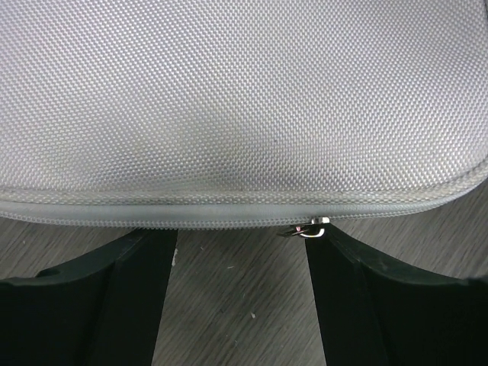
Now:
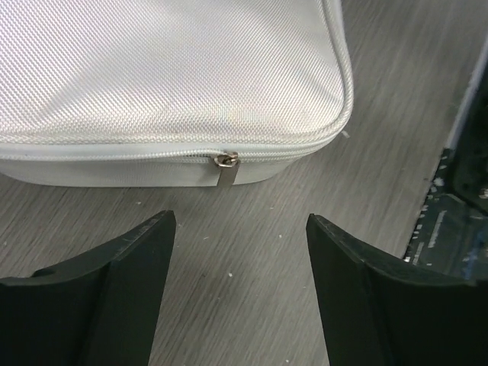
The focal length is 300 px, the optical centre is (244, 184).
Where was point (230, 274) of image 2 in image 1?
[253, 315]
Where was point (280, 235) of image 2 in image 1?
hidden
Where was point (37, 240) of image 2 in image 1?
[54, 243]
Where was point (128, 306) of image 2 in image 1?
on the gripper
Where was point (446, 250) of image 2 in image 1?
out of view
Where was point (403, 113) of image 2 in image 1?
out of view
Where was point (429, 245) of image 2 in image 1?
out of view
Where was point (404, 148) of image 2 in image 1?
out of view
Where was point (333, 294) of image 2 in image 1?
on the gripper
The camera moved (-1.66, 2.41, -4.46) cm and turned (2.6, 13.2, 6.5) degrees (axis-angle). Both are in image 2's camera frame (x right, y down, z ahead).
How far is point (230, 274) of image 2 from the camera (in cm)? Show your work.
In image 1: (253, 315)
Lens distortion: small
Without the rotation = (253, 315) rotated by (-2.6, -13.2, -6.5) degrees = (199, 336)
Shift in y = 336 - 274 = 62 px
Pixels from centre = 336 - 184 = 152 px
Depth = (focal length * move down - pixels from centre * move ahead) / shift = (300 * 2.41 - 152 * (-4.46)) / 62 = (723 - (-677.92)) / 62 = 1400.92 / 62 = 22.6 cm
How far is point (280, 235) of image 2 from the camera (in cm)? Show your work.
In image 1: hidden, so can't triangulate
Depth by eye ~ 24.0 cm
